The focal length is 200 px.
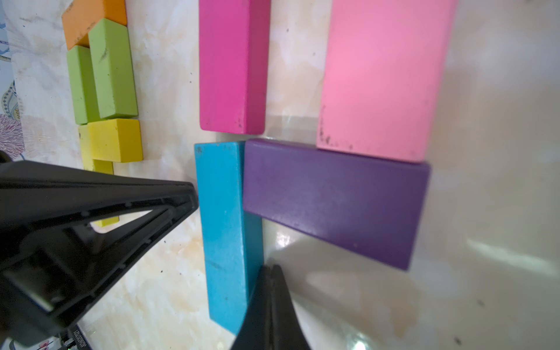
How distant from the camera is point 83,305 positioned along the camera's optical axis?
0.09 m

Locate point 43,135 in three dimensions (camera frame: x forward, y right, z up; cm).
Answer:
(31.6, -37.3, 5.1)

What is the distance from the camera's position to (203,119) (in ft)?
0.30

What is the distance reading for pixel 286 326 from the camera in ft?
0.20

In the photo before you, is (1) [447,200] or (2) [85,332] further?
(2) [85,332]

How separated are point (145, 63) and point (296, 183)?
0.14 metres

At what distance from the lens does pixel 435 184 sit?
6.2 cm

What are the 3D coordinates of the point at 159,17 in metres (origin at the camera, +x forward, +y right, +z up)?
(0.125, -0.073, 0.090)

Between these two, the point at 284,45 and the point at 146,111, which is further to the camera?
the point at 146,111

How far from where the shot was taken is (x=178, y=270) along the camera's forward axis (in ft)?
0.48

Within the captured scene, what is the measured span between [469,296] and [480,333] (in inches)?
0.43

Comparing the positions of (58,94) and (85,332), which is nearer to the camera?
(58,94)

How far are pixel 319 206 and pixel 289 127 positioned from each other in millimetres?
36

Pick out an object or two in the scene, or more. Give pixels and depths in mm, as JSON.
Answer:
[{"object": "orange brick", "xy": [91, 21], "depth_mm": 144}, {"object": "purple brick", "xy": [333, 203], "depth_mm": 64}]

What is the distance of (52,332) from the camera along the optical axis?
0.08 meters

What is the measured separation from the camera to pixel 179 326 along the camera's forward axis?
0.15m

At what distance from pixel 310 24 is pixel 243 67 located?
0.099 feet

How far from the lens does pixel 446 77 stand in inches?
2.26
